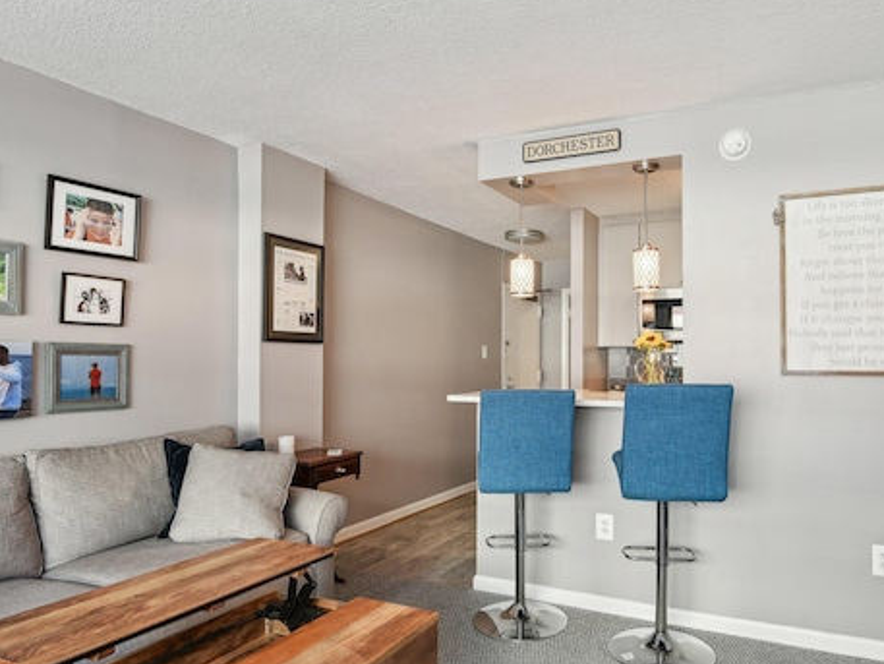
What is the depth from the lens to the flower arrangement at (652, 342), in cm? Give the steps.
Opposite edges: (633, 343), (672, 344)
Real size across the line of sight: about 21.4 cm
Size in pixels = sqrt((672 - 633)^2 + (344 - 343)^2) = 39 px
Focal length: about 620 px
Distance from the camera = focal length * real size / size in pixels = 620 * 21.4 / 39 = 340.2 cm
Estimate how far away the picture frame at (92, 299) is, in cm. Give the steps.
Opposite edges: (60, 299), (125, 299)
Real size across the line of sight: about 29.4 cm
Size in pixels = 125 - 60 = 65 px
Distance from the camera = focal length * real size / size in pixels = 620 * 29.4 / 65 = 280.4 cm
